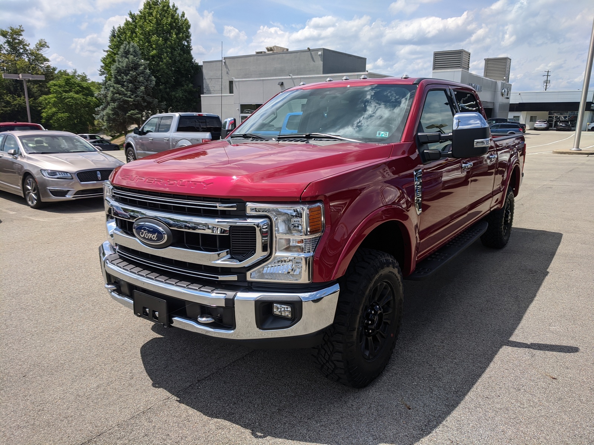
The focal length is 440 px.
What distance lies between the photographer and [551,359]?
327cm

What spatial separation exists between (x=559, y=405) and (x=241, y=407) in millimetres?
1947

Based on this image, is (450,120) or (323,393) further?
(450,120)

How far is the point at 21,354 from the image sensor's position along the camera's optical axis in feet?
10.8

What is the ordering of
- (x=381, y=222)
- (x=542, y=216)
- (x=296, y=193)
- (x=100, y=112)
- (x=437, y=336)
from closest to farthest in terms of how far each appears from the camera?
1. (x=296, y=193)
2. (x=381, y=222)
3. (x=437, y=336)
4. (x=542, y=216)
5. (x=100, y=112)

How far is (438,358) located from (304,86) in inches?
109

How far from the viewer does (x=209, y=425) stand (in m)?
2.53

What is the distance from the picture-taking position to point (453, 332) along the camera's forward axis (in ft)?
12.1

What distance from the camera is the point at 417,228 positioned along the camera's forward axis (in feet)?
10.8

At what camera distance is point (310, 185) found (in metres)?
2.35

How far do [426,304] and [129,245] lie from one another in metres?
2.78

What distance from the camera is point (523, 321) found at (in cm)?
390

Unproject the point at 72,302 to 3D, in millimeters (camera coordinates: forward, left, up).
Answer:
(4230, 2150, -770)

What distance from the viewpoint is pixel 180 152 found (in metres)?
3.43

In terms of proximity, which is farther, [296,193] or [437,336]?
[437,336]

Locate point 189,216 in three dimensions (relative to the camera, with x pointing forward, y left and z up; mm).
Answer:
(2516, 610, 37)

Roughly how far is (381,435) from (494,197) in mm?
3767

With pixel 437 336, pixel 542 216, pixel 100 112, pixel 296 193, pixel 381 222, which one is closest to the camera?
pixel 296 193

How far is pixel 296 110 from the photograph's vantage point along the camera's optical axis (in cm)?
404

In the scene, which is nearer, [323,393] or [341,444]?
[341,444]

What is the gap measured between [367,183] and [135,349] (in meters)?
2.18

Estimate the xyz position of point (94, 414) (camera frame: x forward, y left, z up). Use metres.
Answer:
(2.62, 1.20, -1.14)

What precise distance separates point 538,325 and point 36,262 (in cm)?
555
